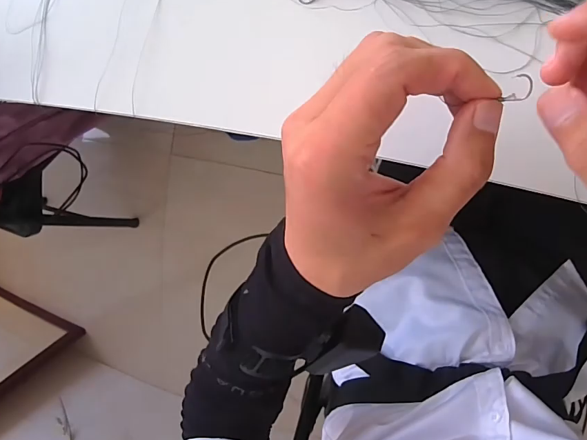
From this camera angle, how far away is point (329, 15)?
23.0cm

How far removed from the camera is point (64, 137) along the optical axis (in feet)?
2.55

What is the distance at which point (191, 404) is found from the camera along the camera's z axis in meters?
0.31

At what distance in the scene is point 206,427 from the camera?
295 mm

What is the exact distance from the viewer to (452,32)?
0.22 meters

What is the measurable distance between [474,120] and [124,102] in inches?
9.62

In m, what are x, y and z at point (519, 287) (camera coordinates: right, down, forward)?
(0.234, 0.074, 0.394)

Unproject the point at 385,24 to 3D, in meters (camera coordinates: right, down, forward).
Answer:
(0.050, -0.113, 0.221)

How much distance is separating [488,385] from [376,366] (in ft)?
0.41

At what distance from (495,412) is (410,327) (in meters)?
0.13

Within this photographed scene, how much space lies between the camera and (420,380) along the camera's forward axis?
378mm

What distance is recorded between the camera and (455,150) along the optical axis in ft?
0.47

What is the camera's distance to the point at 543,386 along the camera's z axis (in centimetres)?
35.4

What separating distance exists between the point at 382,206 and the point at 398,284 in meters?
0.29

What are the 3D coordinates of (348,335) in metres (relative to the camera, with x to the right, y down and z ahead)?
(0.033, 0.074, 0.261)

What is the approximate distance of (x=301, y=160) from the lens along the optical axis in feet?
0.47
